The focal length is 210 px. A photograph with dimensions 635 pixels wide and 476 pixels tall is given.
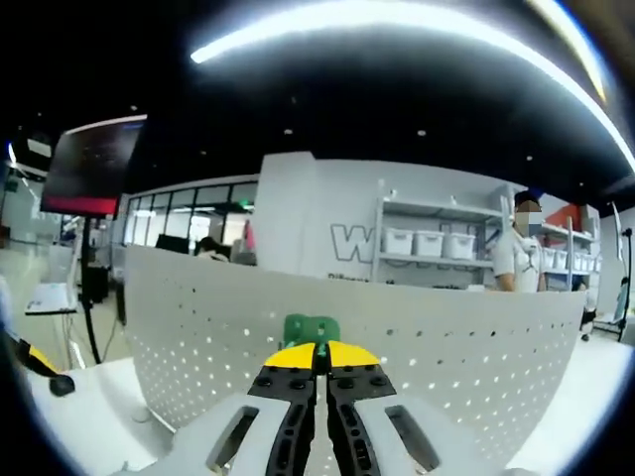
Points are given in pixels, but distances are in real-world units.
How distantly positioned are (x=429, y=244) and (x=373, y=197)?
1.071m

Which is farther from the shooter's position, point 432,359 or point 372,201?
point 372,201

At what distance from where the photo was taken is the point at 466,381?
0.130m

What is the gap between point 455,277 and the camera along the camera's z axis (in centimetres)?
210.9

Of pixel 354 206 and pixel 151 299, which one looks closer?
pixel 151 299

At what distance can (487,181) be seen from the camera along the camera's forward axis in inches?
88.05

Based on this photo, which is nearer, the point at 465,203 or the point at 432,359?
the point at 432,359

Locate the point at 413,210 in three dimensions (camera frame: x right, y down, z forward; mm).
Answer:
(1024, -390, 2174)

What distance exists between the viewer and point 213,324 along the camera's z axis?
192mm

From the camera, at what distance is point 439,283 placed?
2.160 metres

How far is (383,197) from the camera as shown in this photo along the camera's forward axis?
6.617ft

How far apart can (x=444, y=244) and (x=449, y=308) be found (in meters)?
2.093

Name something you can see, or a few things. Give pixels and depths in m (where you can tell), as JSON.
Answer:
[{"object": "green hook", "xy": [311, 329]}, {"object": "white pegboard", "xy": [427, 347], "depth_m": 0.145}]

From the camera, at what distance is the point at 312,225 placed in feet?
9.282

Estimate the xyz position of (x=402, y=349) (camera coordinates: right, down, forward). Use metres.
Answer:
(0.067, 0.086, 0.150)

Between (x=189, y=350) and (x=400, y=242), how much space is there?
2006 mm

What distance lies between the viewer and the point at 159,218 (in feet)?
13.475

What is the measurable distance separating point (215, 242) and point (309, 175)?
1.534 m
